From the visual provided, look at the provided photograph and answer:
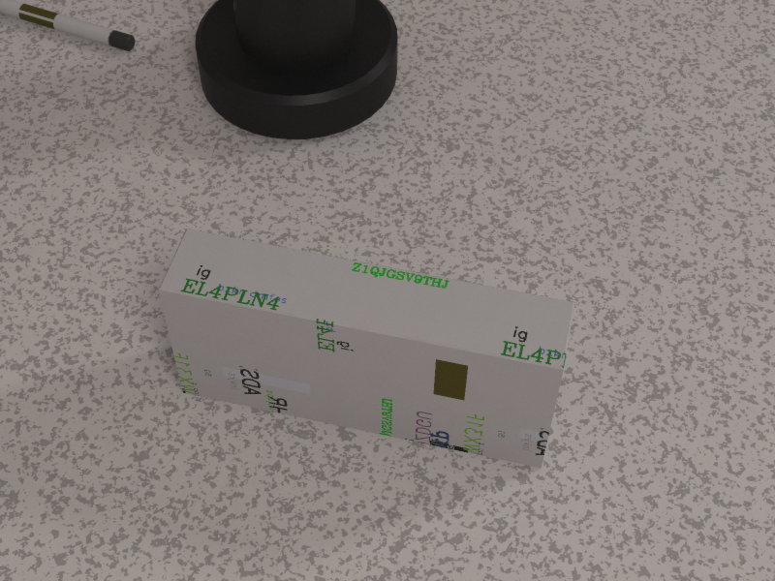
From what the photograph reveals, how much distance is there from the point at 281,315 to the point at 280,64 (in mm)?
221

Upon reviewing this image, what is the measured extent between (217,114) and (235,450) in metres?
0.237

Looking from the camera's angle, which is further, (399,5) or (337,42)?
(399,5)

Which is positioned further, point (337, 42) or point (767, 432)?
point (337, 42)

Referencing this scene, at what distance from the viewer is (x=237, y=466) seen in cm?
55.4

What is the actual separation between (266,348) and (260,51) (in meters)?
0.220

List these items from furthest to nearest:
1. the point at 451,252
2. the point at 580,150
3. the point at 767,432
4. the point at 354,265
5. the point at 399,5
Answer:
the point at 399,5 > the point at 580,150 > the point at 451,252 > the point at 767,432 > the point at 354,265

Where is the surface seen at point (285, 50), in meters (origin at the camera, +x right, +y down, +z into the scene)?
(-0.059, -0.138, 0.666)

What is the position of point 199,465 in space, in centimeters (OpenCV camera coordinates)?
(-9.0, 8.4, 55.5)

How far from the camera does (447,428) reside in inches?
21.51

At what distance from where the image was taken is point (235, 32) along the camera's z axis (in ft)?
2.291

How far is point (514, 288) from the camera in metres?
0.623

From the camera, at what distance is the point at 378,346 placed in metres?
0.507

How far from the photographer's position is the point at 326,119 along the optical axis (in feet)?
2.224

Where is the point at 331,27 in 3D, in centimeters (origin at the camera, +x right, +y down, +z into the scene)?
(-3.2, -15.1, 66.3)

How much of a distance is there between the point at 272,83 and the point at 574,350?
23.4cm

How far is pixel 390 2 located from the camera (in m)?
0.773

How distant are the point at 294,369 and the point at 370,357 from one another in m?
0.042

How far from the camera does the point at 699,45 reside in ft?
2.454

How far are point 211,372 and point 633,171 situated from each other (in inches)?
11.03

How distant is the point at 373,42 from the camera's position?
69.4 cm

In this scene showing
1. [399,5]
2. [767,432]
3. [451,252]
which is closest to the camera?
[767,432]

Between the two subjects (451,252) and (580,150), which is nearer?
(451,252)
